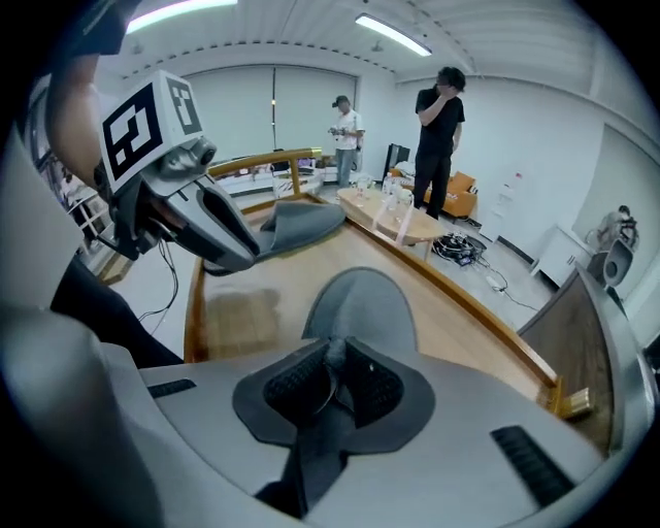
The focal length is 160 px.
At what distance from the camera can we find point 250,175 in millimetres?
2477

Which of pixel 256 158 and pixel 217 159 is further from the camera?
pixel 217 159

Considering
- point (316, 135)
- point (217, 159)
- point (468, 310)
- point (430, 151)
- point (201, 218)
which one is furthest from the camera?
point (316, 135)

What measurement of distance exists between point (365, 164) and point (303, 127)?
1.626 meters

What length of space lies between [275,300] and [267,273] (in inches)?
2.07

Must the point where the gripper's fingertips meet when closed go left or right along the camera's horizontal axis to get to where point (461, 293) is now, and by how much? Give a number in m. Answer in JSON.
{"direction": "right", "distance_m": 0.157}

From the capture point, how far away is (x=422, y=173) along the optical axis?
1.141 m

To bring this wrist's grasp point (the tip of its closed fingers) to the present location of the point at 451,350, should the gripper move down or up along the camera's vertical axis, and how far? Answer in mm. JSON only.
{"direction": "down", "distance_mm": 34}

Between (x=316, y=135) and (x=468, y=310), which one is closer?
(x=468, y=310)

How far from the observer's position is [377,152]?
322.5 centimetres

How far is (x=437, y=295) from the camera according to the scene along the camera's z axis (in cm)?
17.5

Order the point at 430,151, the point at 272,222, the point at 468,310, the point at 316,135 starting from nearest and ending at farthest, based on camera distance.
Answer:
1. the point at 468,310
2. the point at 272,222
3. the point at 430,151
4. the point at 316,135

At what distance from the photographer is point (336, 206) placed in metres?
0.306

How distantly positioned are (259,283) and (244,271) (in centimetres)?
4.0

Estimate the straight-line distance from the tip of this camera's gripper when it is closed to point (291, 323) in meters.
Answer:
0.069

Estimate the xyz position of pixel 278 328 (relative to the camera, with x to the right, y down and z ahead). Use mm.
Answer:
(-63, 70, 153)

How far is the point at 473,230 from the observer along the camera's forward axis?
202.2cm

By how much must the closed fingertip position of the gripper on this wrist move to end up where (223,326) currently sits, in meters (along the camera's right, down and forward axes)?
(-0.125, 0.020, 0.042)

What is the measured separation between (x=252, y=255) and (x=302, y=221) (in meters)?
0.130

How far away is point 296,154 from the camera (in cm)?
37.0

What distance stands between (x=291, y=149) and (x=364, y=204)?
107.52 inches

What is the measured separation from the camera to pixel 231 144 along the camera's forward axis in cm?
213.5

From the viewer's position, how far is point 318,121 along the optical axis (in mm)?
2498

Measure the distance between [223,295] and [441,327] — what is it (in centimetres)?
27.2

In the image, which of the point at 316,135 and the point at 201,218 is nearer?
the point at 201,218

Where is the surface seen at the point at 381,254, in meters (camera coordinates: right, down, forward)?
(0.067, -0.014, 0.239)

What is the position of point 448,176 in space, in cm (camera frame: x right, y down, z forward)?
(98.9, -77.8, 112.9)
